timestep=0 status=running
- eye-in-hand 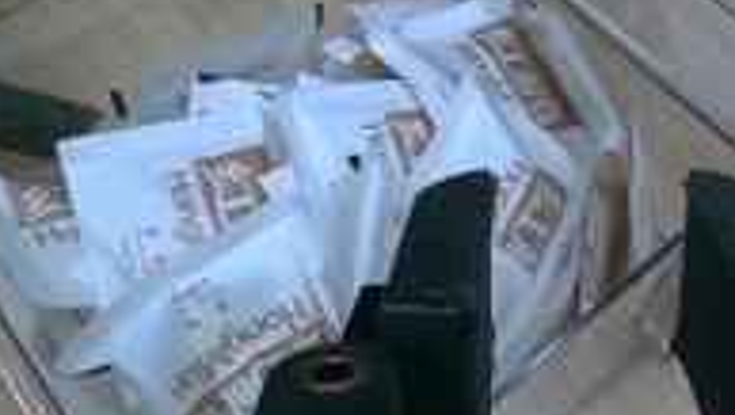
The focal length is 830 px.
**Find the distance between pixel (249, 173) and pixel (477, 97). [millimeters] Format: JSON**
{"value_mm": 64}

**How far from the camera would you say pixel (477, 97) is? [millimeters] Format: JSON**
{"value_mm": 224}

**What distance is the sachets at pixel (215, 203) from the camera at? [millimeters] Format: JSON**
{"value_mm": 219}

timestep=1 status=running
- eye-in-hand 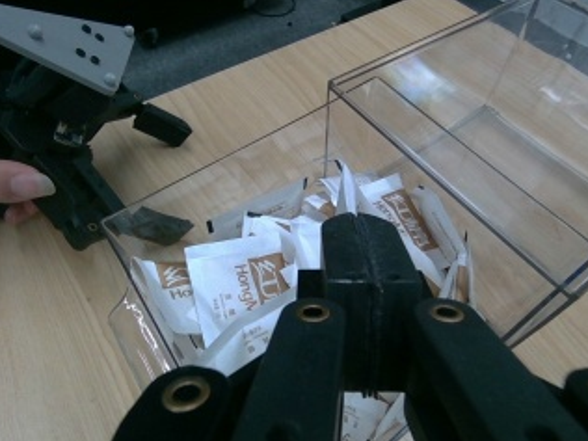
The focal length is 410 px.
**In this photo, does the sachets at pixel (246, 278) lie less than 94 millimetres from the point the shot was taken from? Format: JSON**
{"value": false}

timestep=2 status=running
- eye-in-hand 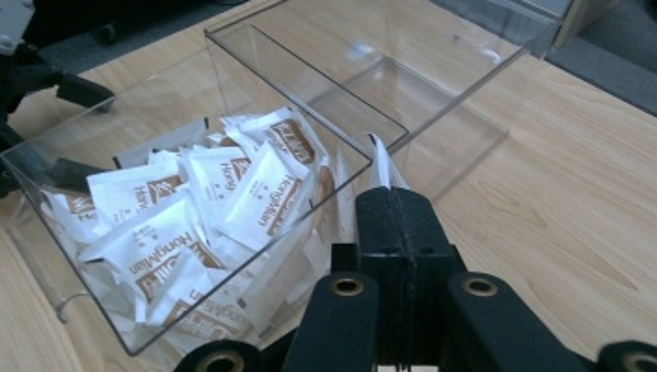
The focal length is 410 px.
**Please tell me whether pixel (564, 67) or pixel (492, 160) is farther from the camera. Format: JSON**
{"value": "pixel (564, 67)"}

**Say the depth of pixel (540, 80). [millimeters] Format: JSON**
{"value_mm": 396}

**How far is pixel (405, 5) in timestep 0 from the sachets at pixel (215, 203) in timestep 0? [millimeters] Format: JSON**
{"value_mm": 93}

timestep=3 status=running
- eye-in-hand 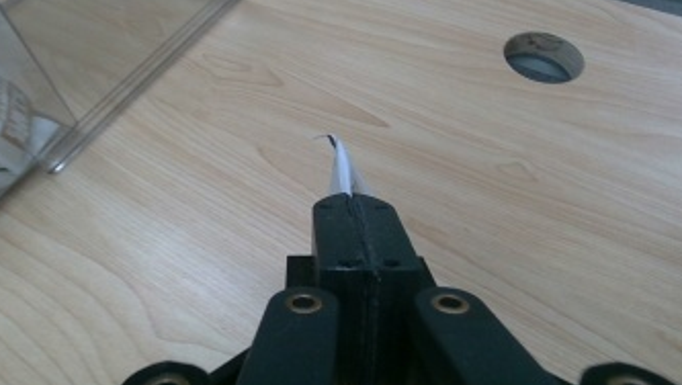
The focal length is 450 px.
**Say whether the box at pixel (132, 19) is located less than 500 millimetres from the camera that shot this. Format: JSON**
{"value": true}

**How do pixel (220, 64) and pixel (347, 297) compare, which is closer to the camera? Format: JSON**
{"value": "pixel (347, 297)"}

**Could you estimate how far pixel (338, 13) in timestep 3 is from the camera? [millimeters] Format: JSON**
{"value_mm": 316}

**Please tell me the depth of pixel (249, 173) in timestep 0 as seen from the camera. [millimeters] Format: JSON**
{"value_mm": 225}

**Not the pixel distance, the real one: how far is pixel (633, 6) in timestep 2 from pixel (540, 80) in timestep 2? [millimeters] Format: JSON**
{"value_mm": 1594}

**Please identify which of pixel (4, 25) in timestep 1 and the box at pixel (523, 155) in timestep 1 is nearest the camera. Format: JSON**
{"value": "pixel (4, 25) in timestep 1"}

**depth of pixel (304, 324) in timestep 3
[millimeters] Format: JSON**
{"value_mm": 67}

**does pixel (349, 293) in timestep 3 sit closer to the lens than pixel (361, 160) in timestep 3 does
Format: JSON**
{"value": true}

